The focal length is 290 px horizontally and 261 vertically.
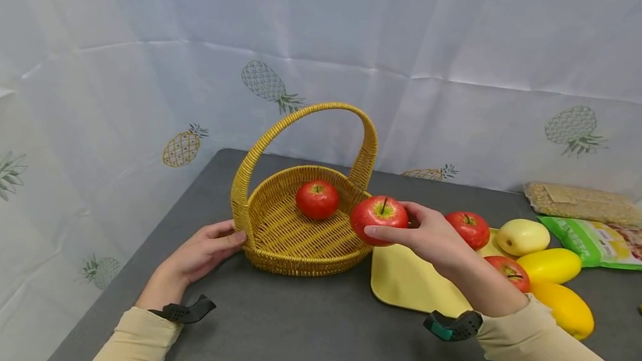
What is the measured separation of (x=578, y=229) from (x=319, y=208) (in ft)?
1.686

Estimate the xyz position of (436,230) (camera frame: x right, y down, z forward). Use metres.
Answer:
(0.145, 0.070, 0.368)

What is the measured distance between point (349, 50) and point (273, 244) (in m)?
0.412

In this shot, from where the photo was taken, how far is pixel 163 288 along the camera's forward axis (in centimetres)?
37.4

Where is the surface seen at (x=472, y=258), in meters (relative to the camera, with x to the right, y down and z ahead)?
(0.176, 0.101, 0.340)

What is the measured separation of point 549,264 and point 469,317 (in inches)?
10.22

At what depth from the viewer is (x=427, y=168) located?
2.326 ft

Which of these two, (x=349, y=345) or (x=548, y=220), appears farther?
(x=548, y=220)

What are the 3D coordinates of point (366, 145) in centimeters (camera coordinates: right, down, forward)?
(7.6, -6.6, 49.4)

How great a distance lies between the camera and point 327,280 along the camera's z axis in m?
0.485

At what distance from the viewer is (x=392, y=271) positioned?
50.7cm

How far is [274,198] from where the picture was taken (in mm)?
596

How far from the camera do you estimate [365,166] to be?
0.529 metres

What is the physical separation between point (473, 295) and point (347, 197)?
1.018 feet

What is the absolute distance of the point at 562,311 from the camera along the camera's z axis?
0.416 metres

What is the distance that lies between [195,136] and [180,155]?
6.9cm

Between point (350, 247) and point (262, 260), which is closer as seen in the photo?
point (262, 260)

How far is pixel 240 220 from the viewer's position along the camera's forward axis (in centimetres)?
39.4

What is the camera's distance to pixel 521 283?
1.442 feet

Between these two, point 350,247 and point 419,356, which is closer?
point 419,356

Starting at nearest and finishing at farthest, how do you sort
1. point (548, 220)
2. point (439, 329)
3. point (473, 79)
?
point (439, 329) < point (473, 79) < point (548, 220)

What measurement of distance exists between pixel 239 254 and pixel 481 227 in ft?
1.439

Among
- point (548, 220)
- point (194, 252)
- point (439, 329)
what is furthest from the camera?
point (548, 220)
